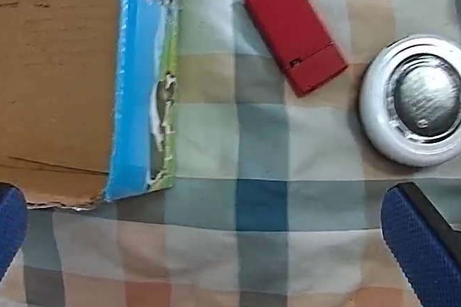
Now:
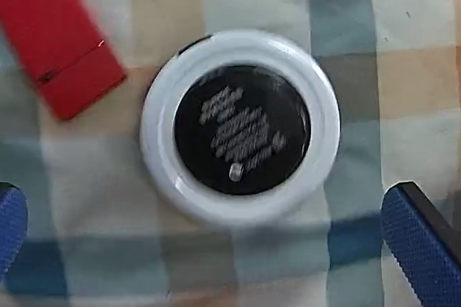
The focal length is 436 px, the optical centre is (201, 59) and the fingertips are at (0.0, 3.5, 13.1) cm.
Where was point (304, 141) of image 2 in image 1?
out of view
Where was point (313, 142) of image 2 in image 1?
out of view
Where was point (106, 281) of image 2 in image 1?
[318, 218]
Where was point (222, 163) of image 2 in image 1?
[415, 118]
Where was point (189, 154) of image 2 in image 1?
[395, 112]
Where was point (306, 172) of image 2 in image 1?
out of view
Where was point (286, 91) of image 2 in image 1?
[453, 75]
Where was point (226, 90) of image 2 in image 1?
[417, 69]
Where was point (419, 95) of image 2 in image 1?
out of view
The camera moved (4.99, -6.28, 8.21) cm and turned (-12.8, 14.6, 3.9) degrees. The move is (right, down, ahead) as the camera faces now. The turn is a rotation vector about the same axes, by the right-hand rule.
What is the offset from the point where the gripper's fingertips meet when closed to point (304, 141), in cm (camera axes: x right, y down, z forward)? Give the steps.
Same point in image 1: out of view, so can't triangulate
Depth by eye ≈ 15.7 cm
Right of the camera ≈ 3.8 cm
Down from the camera ≈ 3.1 cm
Offset = (right, down, depth) − fingertips = (3.8, 3.1, 15.7) − (0.0, 3.5, 13.1) = (3.8, -0.4, 2.6) cm
Between the fingers? no
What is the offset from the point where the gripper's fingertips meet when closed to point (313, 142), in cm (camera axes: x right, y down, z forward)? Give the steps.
Same point in image 1: out of view, so can't triangulate
Depth by eye ≈ 15.7 cm
Right of the camera ≈ 4.2 cm
Down from the camera ≈ 3.1 cm
Offset = (right, down, depth) − fingertips = (4.2, 3.1, 15.7) − (0.0, 3.5, 13.1) = (4.2, -0.4, 2.6) cm
Between the fingers? no
